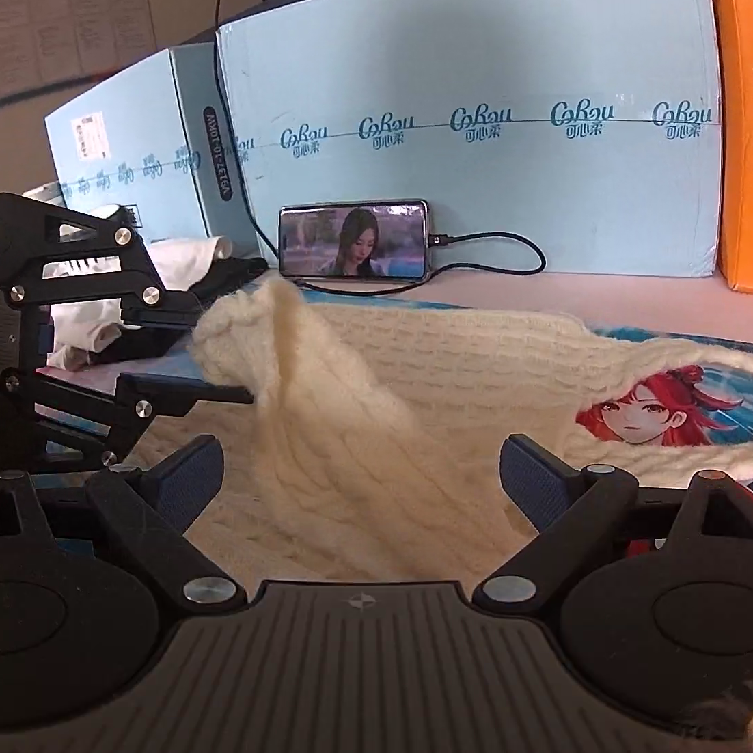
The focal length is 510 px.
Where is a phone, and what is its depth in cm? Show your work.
Location: (373, 239)
Endpoints: (353, 203), (354, 277)
Apparent span = √((354 − 353)² + (277 − 203)²) = 74 px
True span ≈ 7.2 cm
Distance from the camera = focal length × true span / apparent span = 510 × 7.2 / 74 = 49.6 cm
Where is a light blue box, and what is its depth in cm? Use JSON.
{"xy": [547, 100], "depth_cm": 37.4}
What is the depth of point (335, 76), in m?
0.439
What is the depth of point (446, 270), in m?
0.478
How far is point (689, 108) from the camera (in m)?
0.325
